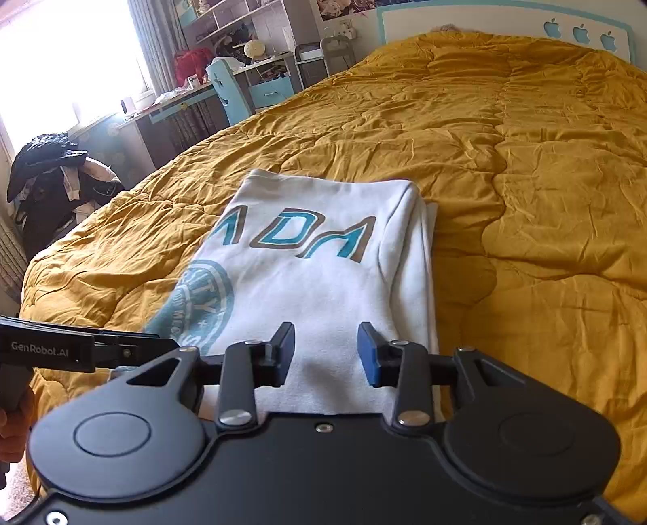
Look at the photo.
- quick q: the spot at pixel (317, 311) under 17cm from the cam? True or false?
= False.
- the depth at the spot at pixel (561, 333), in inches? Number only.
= 6.6
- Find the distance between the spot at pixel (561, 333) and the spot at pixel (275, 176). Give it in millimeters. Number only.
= 390
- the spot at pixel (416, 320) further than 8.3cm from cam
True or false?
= True.
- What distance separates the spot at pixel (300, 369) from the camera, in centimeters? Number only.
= 17.3
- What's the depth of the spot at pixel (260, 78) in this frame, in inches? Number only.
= 70.5
